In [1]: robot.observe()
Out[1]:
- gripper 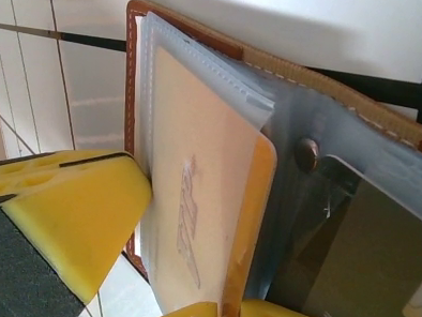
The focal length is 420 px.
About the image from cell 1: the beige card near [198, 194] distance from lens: 10 cm
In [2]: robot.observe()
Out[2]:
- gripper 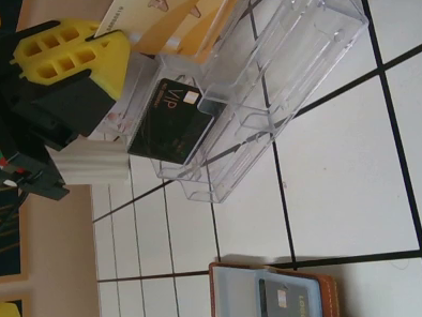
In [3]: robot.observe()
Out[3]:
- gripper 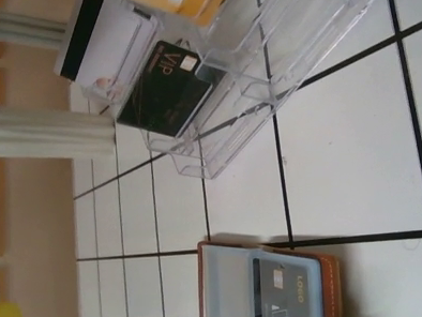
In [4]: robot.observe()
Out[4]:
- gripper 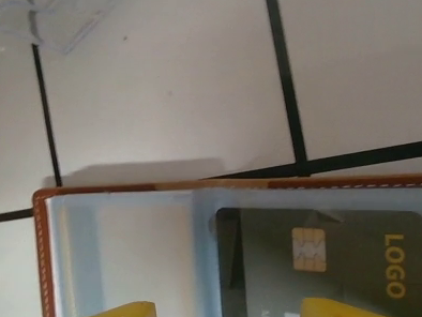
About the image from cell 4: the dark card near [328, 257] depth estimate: 10 cm
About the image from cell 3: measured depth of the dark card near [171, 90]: 31 cm
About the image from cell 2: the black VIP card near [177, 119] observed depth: 33 cm
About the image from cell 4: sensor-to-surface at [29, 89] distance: 17 cm
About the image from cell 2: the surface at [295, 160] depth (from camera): 29 cm
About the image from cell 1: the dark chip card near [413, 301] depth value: 6 cm
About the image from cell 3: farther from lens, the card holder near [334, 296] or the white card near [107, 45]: the white card
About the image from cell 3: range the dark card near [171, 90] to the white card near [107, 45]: 6 cm
